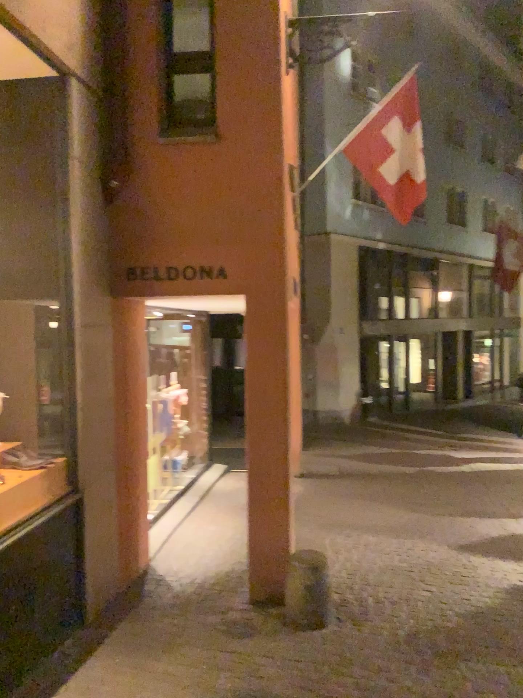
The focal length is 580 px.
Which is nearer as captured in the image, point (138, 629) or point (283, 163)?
point (138, 629)

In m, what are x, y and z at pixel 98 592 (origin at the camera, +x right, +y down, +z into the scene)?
(-1.02, 1.57, 3.66)

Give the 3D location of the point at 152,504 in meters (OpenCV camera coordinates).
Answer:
(-0.92, 1.39, 4.97)

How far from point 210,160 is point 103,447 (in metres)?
2.03

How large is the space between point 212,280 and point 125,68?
153 centimetres

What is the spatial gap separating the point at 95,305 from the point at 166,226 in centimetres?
75

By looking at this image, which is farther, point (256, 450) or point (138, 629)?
point (256, 450)

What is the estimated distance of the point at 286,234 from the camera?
12.8ft

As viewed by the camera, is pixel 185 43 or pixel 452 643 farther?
pixel 185 43

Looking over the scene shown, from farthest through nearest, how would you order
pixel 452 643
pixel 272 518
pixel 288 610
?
1. pixel 272 518
2. pixel 288 610
3. pixel 452 643

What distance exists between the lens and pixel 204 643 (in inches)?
134

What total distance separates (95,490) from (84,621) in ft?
2.49

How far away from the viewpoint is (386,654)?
335 cm

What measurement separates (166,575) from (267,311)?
2160 mm

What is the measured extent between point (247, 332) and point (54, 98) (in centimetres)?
191

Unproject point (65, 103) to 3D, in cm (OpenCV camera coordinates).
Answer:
(-116, -142, 347)

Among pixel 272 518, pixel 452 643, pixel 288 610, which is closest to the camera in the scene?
pixel 452 643

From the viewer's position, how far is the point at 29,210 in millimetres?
3531

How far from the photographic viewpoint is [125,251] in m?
4.02

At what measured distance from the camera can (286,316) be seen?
390 centimetres

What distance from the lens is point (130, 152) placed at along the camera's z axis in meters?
3.96

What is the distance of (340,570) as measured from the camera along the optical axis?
15.3ft

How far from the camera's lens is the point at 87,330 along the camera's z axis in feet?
11.8
